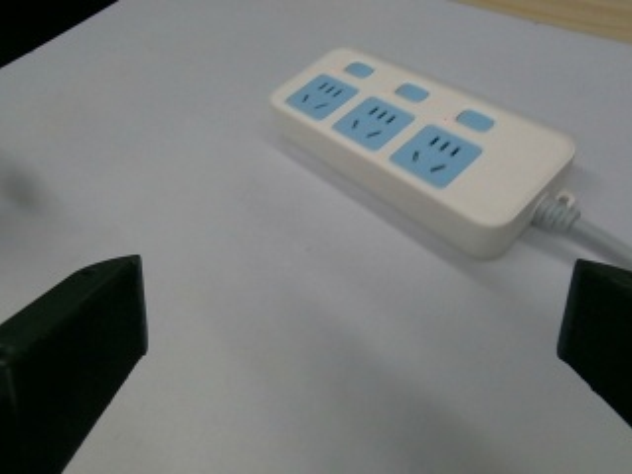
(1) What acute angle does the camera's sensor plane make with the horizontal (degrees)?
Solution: 37
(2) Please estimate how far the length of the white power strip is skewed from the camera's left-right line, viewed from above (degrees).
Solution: 47
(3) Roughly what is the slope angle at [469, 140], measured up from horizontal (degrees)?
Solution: 1
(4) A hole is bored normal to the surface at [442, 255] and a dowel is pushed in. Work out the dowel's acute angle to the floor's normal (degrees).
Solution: 0
